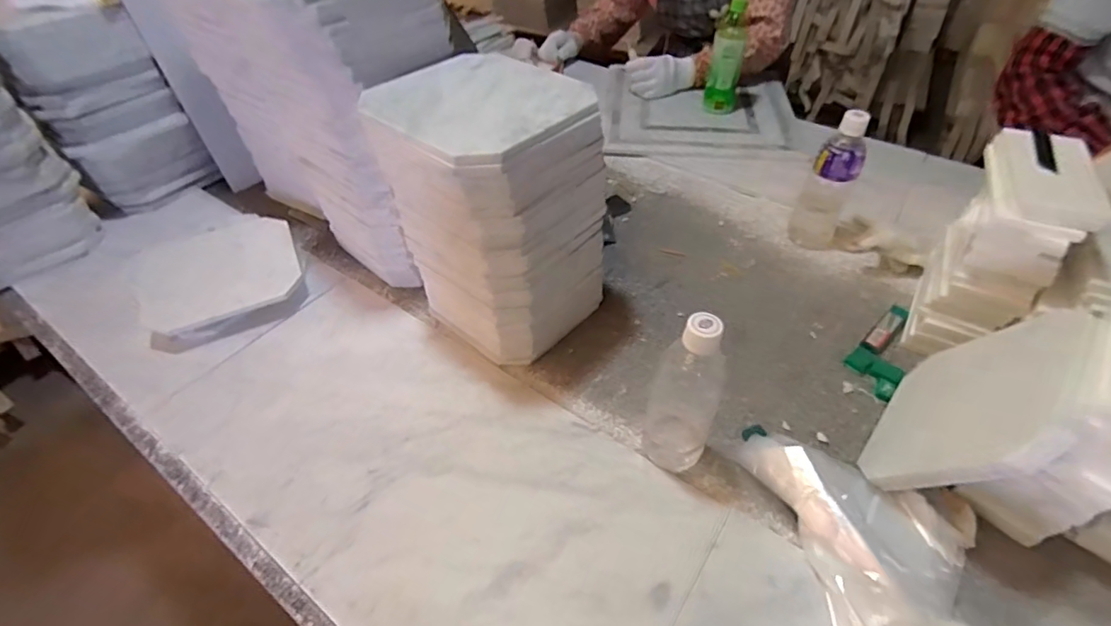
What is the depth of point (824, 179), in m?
0.74
